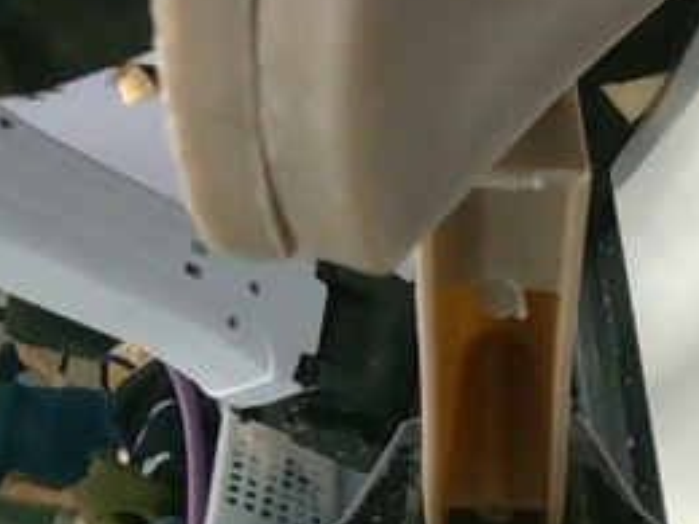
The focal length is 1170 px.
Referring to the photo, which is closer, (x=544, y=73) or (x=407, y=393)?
(x=544, y=73)

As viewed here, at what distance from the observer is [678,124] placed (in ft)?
1.72

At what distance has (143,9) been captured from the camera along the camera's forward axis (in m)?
0.09

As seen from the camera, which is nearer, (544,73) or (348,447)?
(544,73)

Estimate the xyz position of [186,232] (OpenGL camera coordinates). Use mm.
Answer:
(-63, 11, -479)

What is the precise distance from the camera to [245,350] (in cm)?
48.6

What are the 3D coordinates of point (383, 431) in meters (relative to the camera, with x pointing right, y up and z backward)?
(0.017, -0.077, -0.531)

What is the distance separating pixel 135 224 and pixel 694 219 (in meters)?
0.23

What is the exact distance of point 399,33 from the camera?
0.211 ft

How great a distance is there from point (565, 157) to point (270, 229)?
27 mm

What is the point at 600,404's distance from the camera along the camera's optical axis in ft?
1.73

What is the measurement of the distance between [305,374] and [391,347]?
4.9 cm

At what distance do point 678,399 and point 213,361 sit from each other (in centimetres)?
19.3

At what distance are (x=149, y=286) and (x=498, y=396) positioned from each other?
37.4 centimetres

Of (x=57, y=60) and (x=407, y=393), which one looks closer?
(x=57, y=60)

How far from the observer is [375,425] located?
528 millimetres

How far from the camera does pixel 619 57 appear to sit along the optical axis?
523 mm

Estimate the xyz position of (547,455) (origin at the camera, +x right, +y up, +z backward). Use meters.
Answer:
(0.017, -0.017, -0.099)

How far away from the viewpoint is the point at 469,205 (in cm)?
8.7

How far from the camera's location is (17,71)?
0.07 meters
